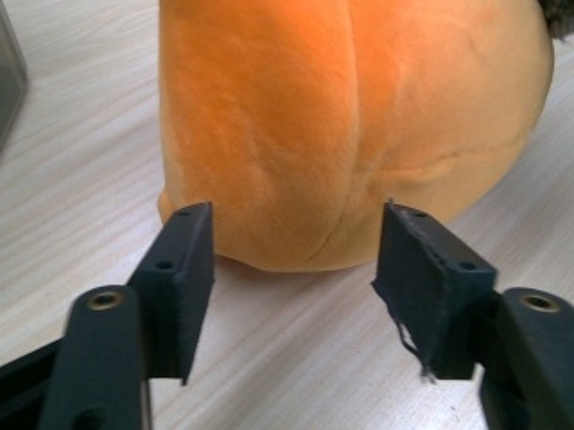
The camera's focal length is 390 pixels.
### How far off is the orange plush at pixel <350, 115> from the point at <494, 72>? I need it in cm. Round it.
Approx. 5 centimeters.

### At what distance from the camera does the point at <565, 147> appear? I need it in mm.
Approx. 227 millimeters.

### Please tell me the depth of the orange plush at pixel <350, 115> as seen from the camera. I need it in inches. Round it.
Approx. 4 inches.

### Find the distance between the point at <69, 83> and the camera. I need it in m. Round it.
Approx. 0.21 meters.

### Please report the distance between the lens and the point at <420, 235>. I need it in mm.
Approx. 85 millimeters.

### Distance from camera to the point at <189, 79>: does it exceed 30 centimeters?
No.

